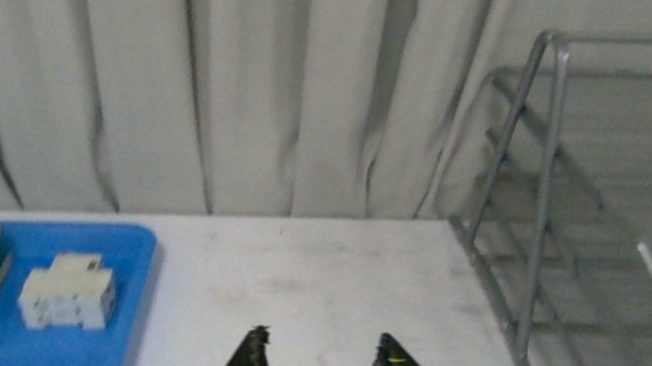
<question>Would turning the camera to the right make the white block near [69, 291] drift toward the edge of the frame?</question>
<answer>Yes.</answer>
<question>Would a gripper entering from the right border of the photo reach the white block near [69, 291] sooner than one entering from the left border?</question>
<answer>No.</answer>
